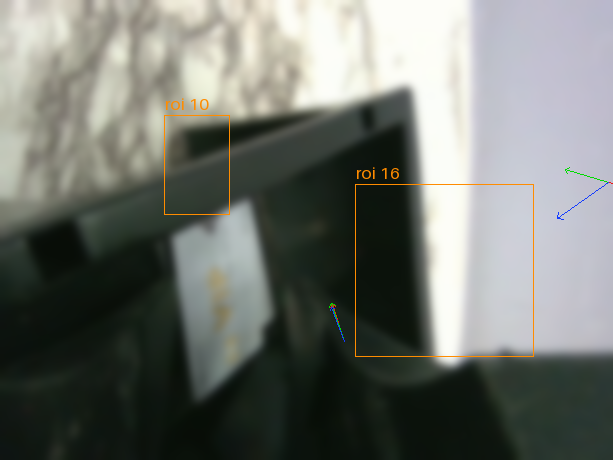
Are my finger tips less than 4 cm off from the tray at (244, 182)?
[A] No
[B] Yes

[A]

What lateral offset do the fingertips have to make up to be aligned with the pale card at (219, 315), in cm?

0.7 cm to the left.

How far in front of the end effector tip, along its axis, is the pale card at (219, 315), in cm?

0.7 cm.

